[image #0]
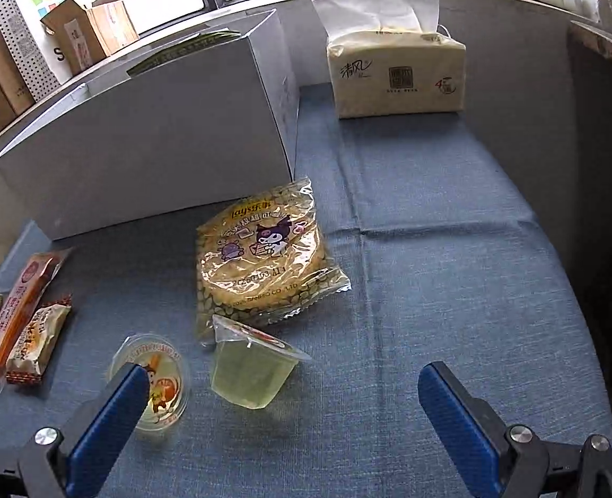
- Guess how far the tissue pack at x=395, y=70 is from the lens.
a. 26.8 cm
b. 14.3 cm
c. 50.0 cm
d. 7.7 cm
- a. 26.8 cm
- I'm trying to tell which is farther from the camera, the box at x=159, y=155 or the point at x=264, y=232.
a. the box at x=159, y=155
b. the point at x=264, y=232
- a. the box at x=159, y=155
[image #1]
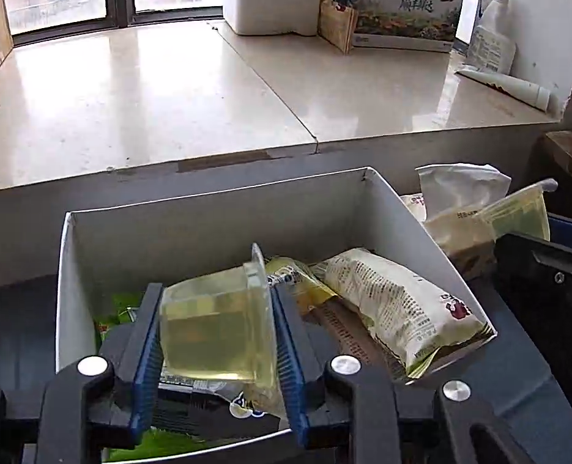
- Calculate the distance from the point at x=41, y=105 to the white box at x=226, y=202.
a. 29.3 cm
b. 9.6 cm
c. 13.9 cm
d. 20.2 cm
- a. 29.3 cm
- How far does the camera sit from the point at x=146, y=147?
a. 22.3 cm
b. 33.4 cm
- b. 33.4 cm
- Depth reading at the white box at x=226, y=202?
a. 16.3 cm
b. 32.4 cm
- b. 32.4 cm
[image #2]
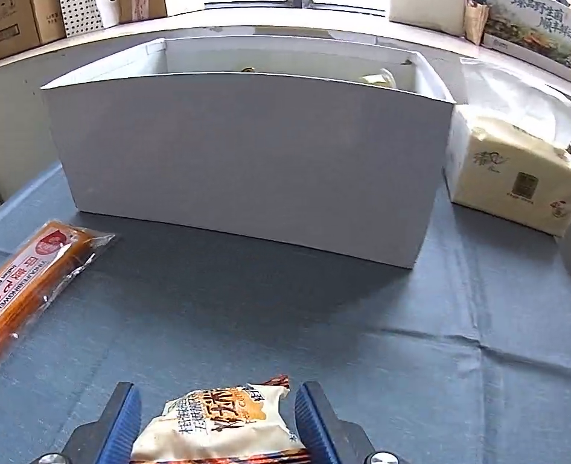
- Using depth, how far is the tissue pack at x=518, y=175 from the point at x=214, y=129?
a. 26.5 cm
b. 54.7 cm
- a. 26.5 cm
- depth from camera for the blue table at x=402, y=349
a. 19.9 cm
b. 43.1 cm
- a. 19.9 cm
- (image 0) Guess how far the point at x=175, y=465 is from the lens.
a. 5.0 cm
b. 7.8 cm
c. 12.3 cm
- c. 12.3 cm
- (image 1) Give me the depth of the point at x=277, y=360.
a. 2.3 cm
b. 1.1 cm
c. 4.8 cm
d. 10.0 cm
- d. 10.0 cm
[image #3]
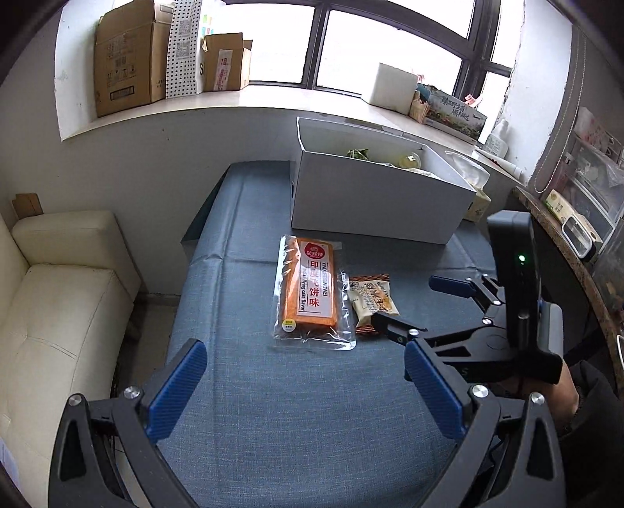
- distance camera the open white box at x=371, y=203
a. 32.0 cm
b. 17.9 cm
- a. 32.0 cm
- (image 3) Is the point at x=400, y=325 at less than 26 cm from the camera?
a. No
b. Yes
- b. Yes
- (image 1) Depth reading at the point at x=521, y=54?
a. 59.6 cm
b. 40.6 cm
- a. 59.6 cm
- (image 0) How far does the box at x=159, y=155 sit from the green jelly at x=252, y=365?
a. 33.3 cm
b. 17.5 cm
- b. 17.5 cm
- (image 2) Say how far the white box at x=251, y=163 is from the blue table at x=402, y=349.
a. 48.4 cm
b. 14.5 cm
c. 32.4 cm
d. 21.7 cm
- b. 14.5 cm
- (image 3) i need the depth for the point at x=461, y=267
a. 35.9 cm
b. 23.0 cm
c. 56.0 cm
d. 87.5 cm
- a. 35.9 cm
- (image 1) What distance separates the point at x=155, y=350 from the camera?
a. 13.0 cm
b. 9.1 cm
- b. 9.1 cm
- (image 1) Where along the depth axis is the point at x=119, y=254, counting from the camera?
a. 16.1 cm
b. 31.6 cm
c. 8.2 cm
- b. 31.6 cm
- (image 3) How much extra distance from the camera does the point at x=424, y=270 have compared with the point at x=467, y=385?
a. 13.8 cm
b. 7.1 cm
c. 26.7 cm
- c. 26.7 cm
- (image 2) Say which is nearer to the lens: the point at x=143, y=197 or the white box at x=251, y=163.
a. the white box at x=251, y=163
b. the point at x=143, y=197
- a. the white box at x=251, y=163
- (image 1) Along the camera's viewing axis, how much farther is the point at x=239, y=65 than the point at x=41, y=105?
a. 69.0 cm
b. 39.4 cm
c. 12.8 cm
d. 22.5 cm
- c. 12.8 cm
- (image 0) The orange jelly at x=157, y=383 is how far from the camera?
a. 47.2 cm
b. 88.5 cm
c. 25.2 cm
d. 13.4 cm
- d. 13.4 cm
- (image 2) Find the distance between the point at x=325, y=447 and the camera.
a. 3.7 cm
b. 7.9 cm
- b. 7.9 cm
